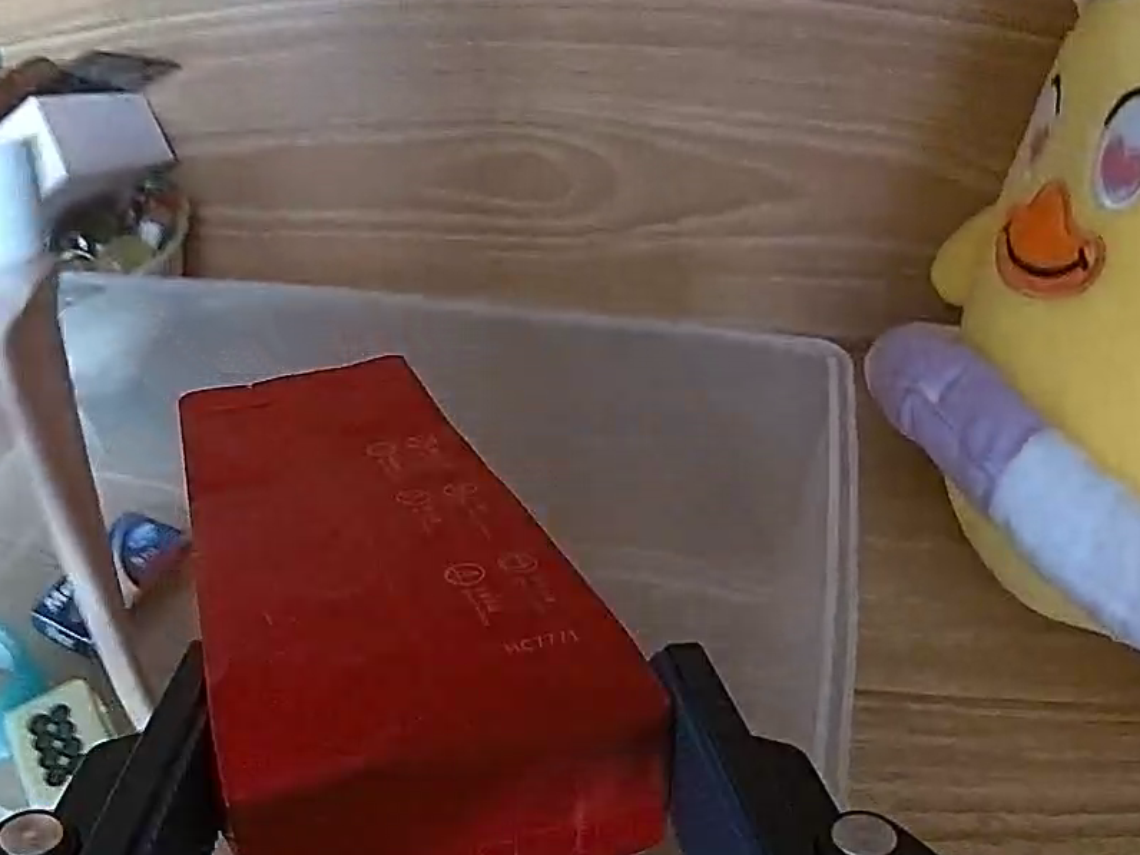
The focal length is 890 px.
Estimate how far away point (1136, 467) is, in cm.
14.0
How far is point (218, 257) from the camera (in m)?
0.370
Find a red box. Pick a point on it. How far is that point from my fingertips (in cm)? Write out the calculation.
Where the fingertips would meet: at (448, 690), depth ≈ 12.9 cm
Red box: at (436, 721), depth ≈ 10.0 cm
Ahead = object depth - fingertip depth = 10.0 - 12.9 = -2.9 cm
Right of the fingertips ≈ -0.2 cm
Down from the fingertips ≈ -0.4 cm
Distance = √(ahead² + right² + down²) = √((-2.9)² + (-0.2)² + (-0.4)²) = 2.9 cm
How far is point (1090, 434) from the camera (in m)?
0.149
